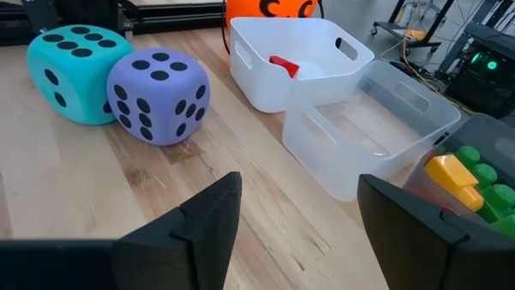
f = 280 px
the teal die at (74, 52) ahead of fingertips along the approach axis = 18.0 cm
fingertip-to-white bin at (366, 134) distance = 32.7 cm
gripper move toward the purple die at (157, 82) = left: 12.2 cm / up: 1.1 cm / forward: 16.8 cm
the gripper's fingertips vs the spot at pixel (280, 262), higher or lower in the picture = higher
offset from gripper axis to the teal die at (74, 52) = left: 20.2 cm / up: 3.8 cm
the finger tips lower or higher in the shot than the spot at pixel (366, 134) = lower
